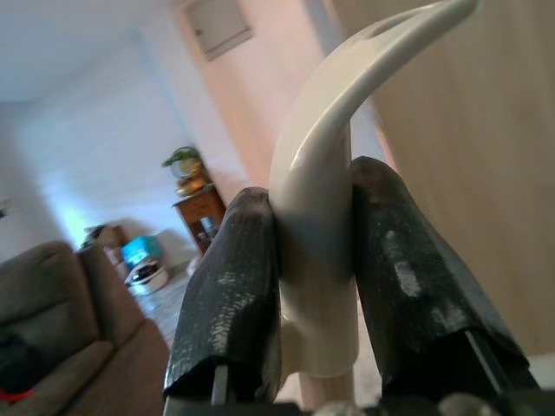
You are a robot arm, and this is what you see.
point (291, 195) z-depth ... 7.5 cm
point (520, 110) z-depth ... 75.6 cm
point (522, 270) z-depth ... 85.3 cm
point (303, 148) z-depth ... 7.0 cm
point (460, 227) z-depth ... 85.3 cm
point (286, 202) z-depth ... 7.7 cm
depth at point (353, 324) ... 9.6 cm
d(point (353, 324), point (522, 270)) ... 96.0 cm
